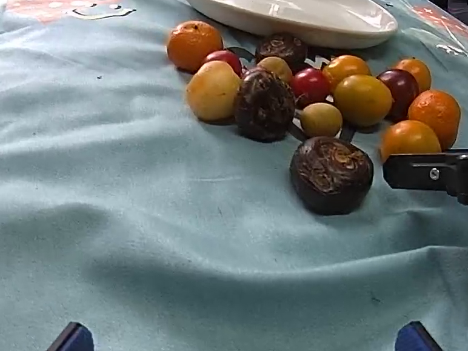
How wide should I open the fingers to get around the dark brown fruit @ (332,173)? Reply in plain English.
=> The dark brown fruit @ (332,173): about 43 millimetres.
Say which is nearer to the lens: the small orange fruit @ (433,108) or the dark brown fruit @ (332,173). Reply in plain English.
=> The nearer one is the dark brown fruit.
